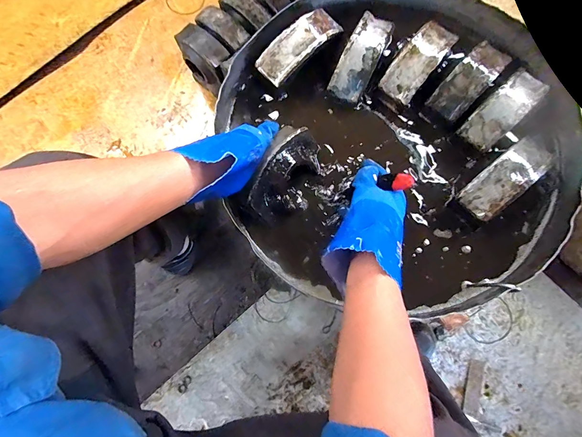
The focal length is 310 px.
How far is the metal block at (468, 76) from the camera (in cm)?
52.1
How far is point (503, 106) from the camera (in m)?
0.489
